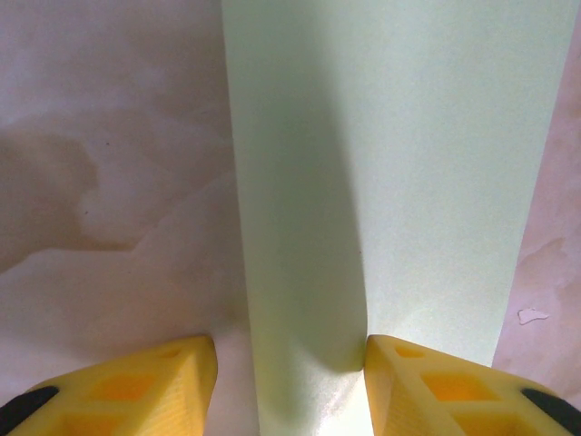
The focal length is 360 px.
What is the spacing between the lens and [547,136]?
10.2 cm

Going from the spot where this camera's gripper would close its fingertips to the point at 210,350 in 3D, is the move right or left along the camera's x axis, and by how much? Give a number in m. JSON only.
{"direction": "left", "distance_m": 0.020}

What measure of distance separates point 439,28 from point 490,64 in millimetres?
18

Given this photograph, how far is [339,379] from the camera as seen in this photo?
10.6 centimetres

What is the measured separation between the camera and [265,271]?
0.289 ft

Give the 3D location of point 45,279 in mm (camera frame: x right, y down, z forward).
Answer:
(-49, 12, 73)

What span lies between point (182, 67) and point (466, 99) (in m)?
0.069

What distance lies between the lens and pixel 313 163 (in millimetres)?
82

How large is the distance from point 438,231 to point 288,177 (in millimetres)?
49

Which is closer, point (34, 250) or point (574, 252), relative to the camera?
point (34, 250)

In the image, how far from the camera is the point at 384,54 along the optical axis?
7.8 centimetres

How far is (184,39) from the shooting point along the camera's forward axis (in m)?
0.066

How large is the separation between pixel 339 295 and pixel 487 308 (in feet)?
0.194

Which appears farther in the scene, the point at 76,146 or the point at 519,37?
the point at 519,37

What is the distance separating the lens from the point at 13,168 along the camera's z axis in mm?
65

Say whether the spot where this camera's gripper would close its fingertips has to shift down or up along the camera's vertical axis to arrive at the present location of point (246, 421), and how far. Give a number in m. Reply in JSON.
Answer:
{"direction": "down", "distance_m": 0.025}

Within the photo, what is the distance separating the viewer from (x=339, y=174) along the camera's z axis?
0.278 feet

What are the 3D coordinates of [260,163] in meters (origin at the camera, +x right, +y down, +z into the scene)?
(-0.005, -0.013, 0.078)

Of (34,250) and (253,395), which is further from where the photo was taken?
(253,395)

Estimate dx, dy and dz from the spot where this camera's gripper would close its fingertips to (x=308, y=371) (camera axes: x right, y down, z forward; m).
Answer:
(0.006, 0.009, 0.008)

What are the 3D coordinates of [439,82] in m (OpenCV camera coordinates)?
(0.037, -0.033, 0.085)

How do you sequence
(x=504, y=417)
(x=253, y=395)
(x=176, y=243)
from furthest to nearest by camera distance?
(x=253, y=395)
(x=176, y=243)
(x=504, y=417)

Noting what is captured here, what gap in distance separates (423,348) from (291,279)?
0.035 meters

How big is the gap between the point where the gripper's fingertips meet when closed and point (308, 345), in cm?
0.8

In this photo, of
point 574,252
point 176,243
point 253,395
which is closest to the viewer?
point 176,243

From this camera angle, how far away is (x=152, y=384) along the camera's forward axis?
0.217ft

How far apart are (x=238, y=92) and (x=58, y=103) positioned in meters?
0.033
